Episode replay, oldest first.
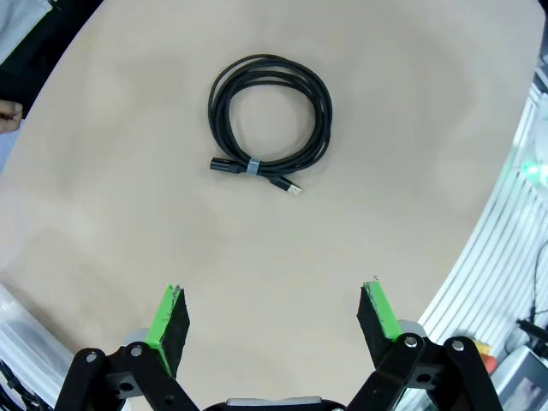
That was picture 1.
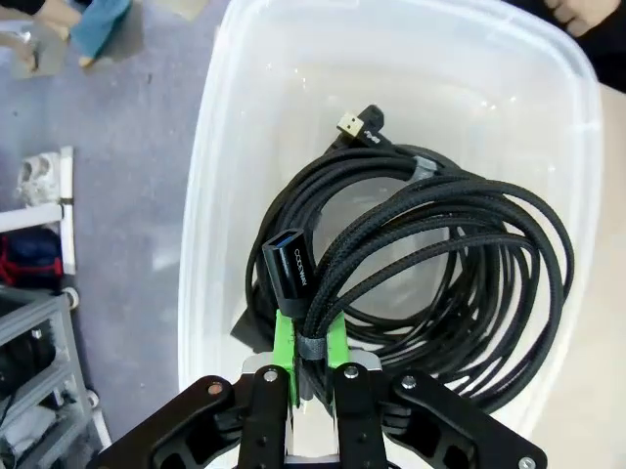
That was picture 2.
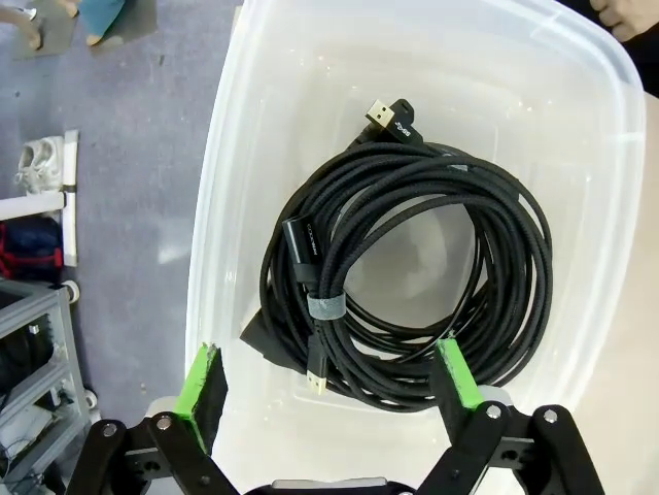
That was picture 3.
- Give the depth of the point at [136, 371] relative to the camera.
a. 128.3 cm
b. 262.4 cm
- a. 128.3 cm
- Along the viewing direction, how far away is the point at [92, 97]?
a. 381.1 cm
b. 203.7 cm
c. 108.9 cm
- c. 108.9 cm
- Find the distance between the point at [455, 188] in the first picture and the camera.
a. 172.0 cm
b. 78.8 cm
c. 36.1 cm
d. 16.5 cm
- c. 36.1 cm
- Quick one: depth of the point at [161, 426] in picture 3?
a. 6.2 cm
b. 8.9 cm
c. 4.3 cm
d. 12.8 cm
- b. 8.9 cm
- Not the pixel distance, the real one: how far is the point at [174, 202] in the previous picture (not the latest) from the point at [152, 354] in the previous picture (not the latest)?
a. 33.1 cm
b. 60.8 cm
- b. 60.8 cm
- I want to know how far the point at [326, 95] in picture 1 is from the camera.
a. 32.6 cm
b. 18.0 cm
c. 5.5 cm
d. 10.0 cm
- a. 32.6 cm
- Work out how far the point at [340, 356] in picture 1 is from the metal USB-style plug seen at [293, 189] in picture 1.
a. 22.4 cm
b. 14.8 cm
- a. 22.4 cm
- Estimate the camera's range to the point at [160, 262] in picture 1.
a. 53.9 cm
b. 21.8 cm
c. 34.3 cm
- c. 34.3 cm
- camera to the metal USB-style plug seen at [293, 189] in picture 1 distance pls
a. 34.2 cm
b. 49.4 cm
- a. 34.2 cm
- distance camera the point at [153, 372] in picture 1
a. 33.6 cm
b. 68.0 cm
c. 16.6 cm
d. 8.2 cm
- d. 8.2 cm
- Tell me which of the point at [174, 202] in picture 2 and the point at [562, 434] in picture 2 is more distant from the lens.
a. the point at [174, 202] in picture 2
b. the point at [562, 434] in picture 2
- a. the point at [174, 202] in picture 2
